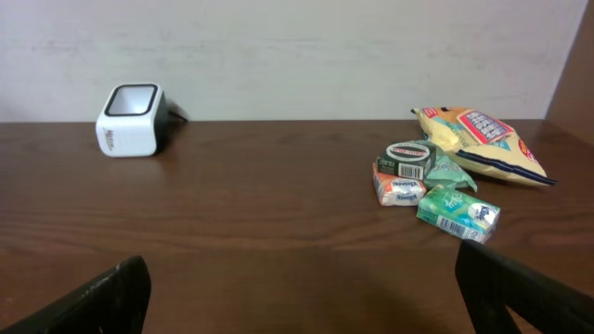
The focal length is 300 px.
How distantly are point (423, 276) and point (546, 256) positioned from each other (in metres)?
0.141

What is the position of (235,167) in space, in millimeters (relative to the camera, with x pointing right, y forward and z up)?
(-91, 465, -3)

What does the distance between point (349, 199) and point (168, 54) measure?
422 mm

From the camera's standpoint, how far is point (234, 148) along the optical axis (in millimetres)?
516

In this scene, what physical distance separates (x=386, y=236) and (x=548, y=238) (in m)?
0.183

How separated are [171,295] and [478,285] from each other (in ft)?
0.872

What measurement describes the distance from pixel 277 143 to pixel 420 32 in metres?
0.333

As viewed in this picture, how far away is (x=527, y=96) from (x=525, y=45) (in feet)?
0.348

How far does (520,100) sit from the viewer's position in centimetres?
62.3

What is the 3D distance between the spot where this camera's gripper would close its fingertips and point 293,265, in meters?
0.219

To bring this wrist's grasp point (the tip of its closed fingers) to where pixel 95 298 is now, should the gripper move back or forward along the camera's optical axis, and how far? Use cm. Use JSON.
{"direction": "back", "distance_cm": 2.6}

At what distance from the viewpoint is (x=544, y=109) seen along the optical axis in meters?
0.632

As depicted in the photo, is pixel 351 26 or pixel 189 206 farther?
pixel 351 26

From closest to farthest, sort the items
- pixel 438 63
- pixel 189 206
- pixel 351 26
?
pixel 189 206
pixel 351 26
pixel 438 63

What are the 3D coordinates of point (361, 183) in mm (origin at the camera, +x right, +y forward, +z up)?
(96, 429, -25)

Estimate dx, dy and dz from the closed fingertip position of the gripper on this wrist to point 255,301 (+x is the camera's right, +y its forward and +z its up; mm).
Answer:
(-34, 175, -87)

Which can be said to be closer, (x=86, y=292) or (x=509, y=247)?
(x=86, y=292)

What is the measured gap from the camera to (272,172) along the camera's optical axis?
45.3 centimetres

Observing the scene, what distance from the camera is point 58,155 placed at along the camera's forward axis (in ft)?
1.614

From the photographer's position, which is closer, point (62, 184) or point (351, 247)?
point (351, 247)

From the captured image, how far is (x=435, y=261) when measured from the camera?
0.309 metres

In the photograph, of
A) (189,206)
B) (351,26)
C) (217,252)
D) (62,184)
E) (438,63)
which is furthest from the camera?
(438,63)

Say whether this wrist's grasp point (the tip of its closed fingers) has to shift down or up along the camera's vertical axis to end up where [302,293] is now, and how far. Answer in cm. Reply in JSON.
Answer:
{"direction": "down", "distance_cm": 8.3}

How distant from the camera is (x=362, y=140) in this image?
1.796ft

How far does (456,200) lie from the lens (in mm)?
341

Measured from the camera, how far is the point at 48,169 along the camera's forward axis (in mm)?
455

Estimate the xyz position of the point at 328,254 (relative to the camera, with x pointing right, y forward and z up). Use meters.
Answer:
(0.036, 0.317, -0.094)
